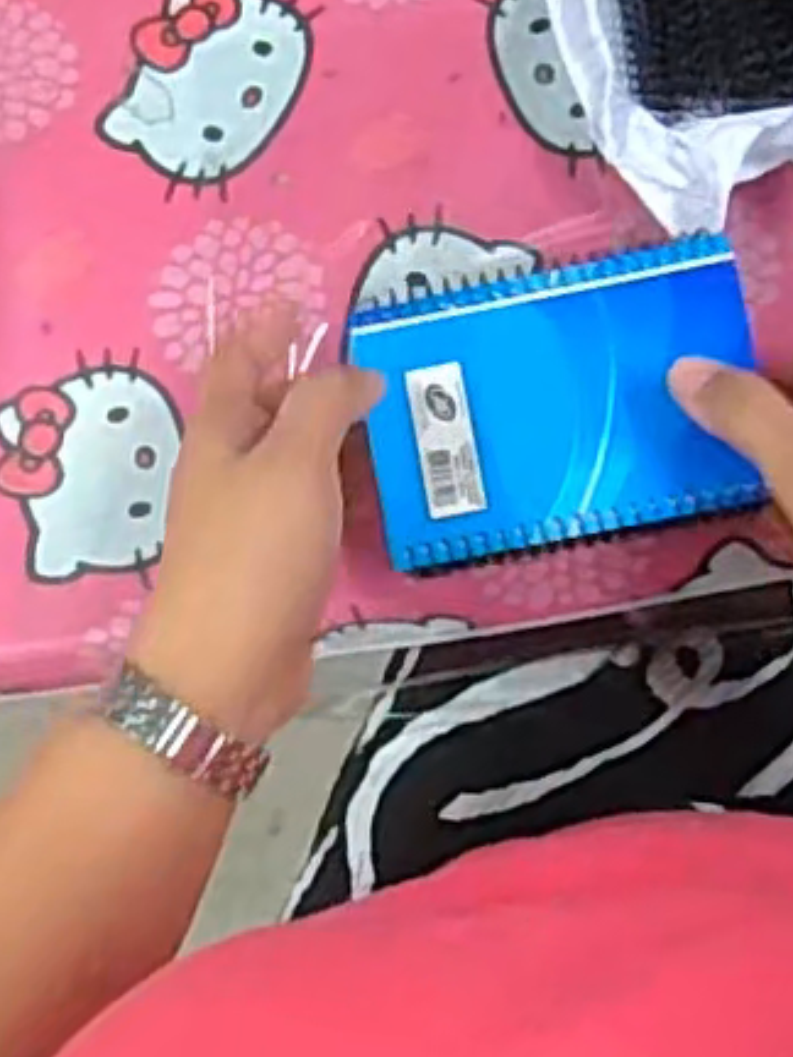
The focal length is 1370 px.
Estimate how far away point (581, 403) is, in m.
0.455
